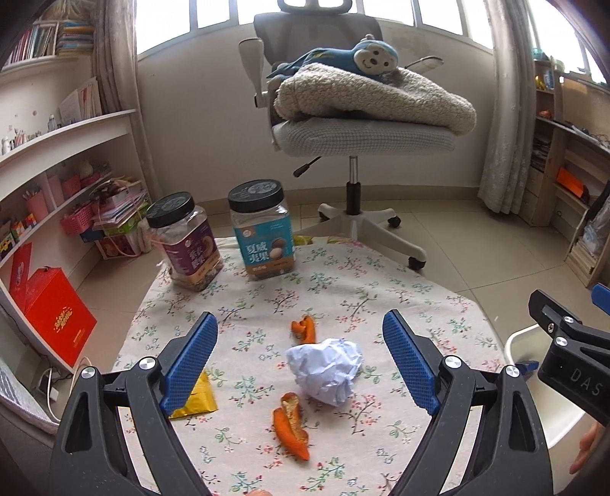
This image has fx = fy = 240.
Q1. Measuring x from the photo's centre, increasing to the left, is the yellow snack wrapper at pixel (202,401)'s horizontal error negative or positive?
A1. positive

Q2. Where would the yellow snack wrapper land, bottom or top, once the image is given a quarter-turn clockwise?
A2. top

